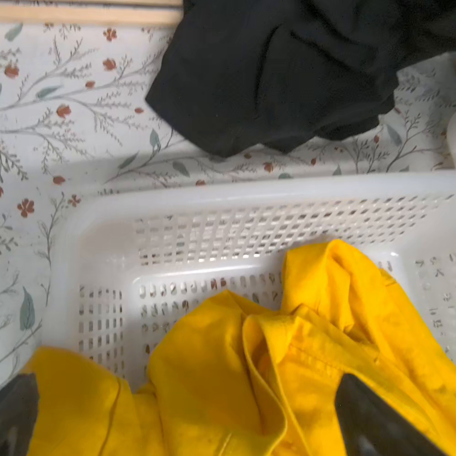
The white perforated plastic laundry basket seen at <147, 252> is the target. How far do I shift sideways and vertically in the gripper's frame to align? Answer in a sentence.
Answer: In the gripper's frame, pointing the fingers straight at the white perforated plastic laundry basket seen at <147, 252> calls for a shift of 28 mm to the left and 46 mm down.
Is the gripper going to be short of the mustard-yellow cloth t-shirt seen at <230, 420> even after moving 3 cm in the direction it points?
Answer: yep
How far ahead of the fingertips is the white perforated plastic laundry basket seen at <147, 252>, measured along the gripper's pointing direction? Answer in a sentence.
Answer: Depth-wise, along the approach, the white perforated plastic laundry basket seen at <147, 252> lies in front of the fingers by 142 mm.
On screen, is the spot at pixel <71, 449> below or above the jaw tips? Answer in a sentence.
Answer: The spot at pixel <71, 449> appears below the jaw tips in the 2D image.
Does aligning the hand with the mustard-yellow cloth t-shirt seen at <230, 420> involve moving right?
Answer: yep
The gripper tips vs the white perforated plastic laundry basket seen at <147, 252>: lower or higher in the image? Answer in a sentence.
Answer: The gripper tips are lower in the image.
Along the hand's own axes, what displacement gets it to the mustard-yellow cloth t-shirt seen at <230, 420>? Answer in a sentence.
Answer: Measured from the fingertips in the end effector's frame, the mustard-yellow cloth t-shirt seen at <230, 420> lies 30 mm to the right, 107 mm down and 56 mm forward.
